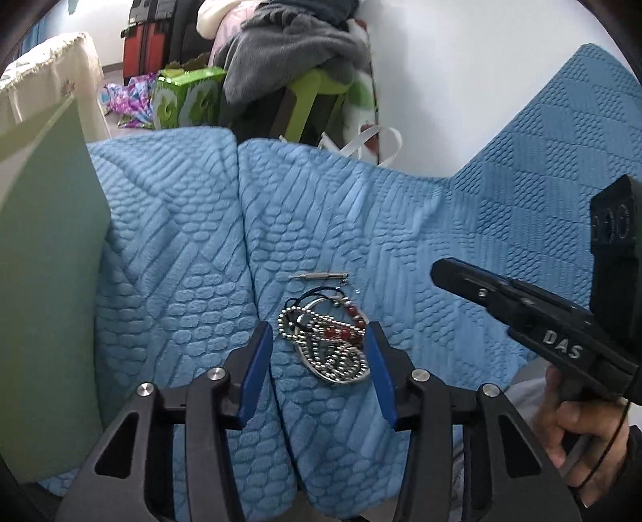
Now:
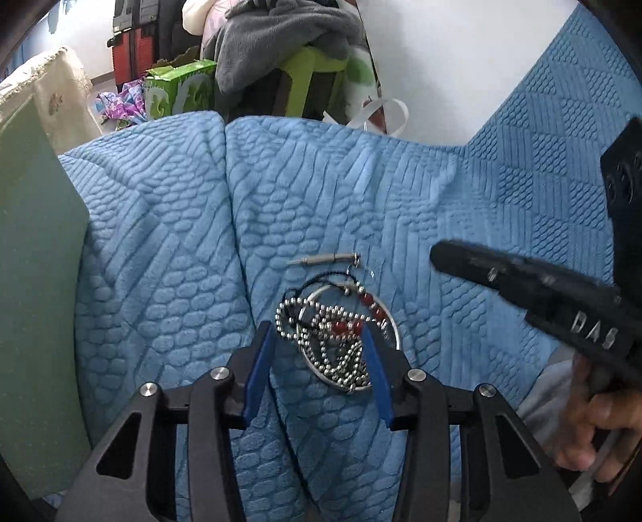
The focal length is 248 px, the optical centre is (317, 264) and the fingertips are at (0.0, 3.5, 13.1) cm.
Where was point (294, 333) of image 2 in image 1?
[293, 334]
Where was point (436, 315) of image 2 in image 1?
[409, 329]
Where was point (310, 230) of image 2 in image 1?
[309, 250]
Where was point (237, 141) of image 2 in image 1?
[249, 162]
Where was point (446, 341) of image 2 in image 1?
[416, 351]
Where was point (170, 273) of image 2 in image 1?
[189, 277]
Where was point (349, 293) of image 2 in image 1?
[338, 305]
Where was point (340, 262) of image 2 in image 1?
[331, 279]
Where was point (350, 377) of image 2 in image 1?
[336, 372]
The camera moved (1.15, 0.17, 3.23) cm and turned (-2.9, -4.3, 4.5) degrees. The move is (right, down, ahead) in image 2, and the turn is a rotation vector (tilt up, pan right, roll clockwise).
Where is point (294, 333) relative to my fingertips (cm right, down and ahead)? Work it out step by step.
Match in image 1: (293, 334)
Lens distortion: small
Corrected for the turn = (293, 334) rotated by (2.9, 4.3, -4.5) degrees = (317, 321)
Disparity in x = 317 − 294 = 23 px
Pixels from centre = 317 − 317 = 0 px
Depth = (focal length × move right − pixels from centre × move ahead) / disparity = (248 × 1.15 − 0 × 3.23) / 23 = (285.2 − 0) / 23 = 285.2 / 23 = 12.4 cm
Right of the camera = (x − centre x) × depth / focal length = (294 − 317) × 12.4 / 248 = -1.1 cm
Down from the camera = (y − centre y) × depth / focal length = (333 − 264) × 12.4 / 248 = 3.5 cm
From the fingertips = (right, down, depth) − fingertips = (-1.1, 3.5, 12.4) − (0.0, 3.5, 13.1) = (-1.1, 0.0, -0.7) cm
Between the fingers? yes
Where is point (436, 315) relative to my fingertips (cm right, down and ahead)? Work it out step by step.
Match in image 1: (409, 329)
Lens distortion: too large to triangulate
Depth by eye ≈ 16.5 cm
Right of the camera ≈ 8.8 cm
Down from the camera ≈ 3.8 cm
From the fingertips = (right, down, depth) − fingertips = (8.8, 3.8, 16.5) − (0.0, 3.5, 13.1) = (8.8, 0.3, 3.4) cm
Between the fingers? no
